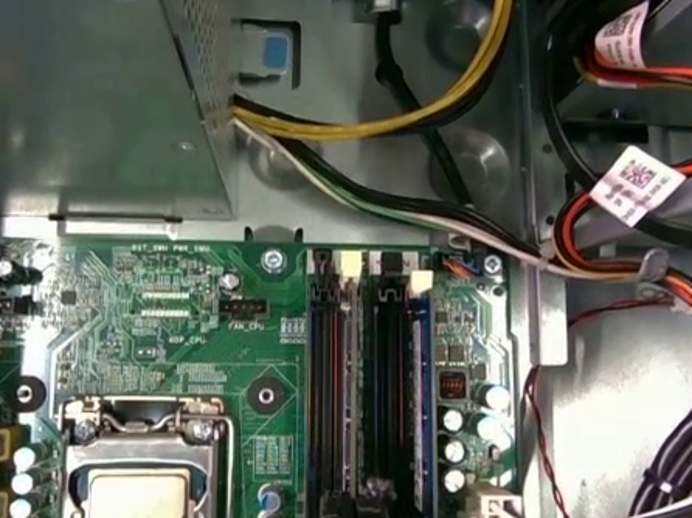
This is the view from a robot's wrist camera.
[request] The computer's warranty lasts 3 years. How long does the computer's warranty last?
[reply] The computer's warranty lasts 3 years.
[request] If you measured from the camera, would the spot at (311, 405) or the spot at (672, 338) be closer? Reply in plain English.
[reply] The spot at (311, 405) is closest.
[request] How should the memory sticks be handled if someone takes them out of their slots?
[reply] Release the end clips first, then hold each stick by its edges and lift it straight out without touching the contacts.
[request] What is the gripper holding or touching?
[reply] No gripper can be seen in the photo, and nothing is visibly being held.
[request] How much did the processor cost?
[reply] I can't tell what the processor cost from a photo.
